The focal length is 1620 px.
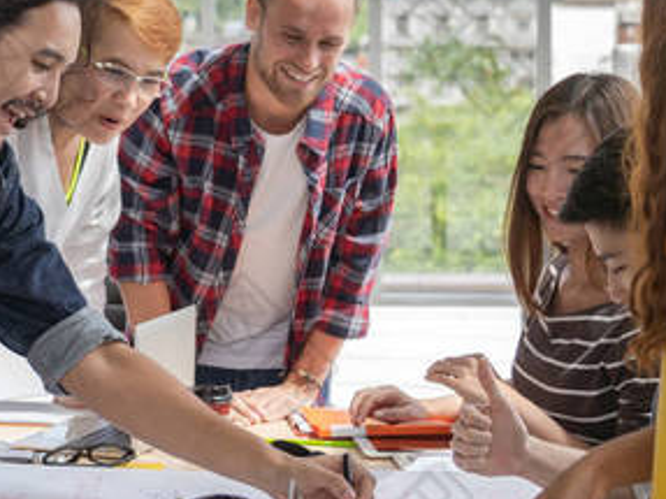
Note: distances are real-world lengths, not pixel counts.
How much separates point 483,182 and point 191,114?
197 inches

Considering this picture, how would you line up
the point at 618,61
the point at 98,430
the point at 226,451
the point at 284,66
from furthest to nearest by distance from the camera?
the point at 618,61, the point at 284,66, the point at 98,430, the point at 226,451

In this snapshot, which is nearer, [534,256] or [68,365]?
[68,365]

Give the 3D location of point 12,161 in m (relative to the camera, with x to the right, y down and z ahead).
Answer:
(-0.45, -0.12, 2.25)

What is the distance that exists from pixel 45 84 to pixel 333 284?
1.17m

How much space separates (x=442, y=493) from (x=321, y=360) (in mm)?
952

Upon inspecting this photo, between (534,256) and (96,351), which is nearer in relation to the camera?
(96,351)

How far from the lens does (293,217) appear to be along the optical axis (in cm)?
323

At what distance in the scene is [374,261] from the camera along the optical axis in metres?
3.22

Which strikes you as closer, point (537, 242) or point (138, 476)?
point (138, 476)

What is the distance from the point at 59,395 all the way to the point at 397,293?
537cm

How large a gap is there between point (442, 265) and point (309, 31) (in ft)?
17.0

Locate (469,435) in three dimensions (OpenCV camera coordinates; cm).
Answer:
(18, 24, 215)

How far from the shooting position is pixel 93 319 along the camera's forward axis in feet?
7.23

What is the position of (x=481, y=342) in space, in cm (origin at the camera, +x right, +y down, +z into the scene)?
(70, 44, 778)

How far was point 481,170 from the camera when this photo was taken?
8.09 meters

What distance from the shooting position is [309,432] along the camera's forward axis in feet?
8.65

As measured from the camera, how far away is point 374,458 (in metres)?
2.47

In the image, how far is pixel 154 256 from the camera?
321 cm

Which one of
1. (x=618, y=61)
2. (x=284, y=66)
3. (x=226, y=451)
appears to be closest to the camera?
(x=226, y=451)

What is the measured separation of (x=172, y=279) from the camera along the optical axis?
3227 millimetres

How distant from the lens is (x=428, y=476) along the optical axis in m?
2.21

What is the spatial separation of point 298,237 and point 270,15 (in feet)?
1.50
